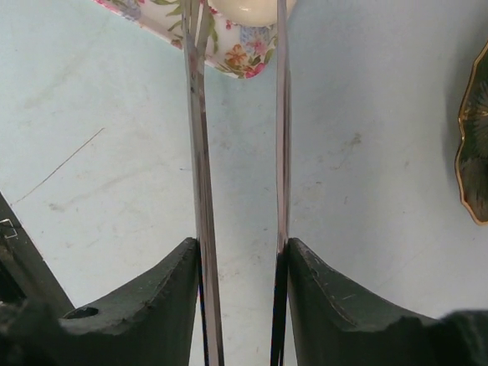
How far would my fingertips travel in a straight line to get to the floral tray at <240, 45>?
164 millimetres.

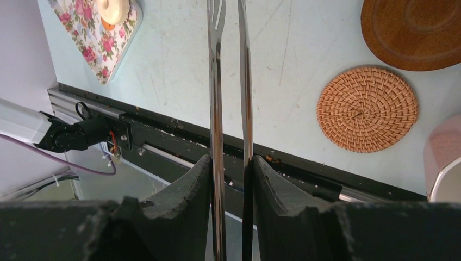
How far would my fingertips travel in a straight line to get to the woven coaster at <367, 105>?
191 millimetres.

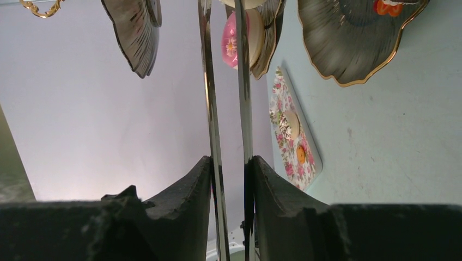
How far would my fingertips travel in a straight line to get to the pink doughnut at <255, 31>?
158 millimetres.

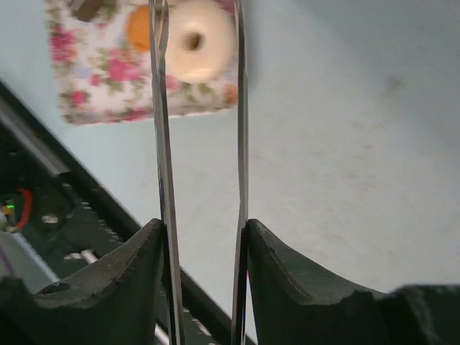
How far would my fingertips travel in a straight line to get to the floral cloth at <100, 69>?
273 millimetres.

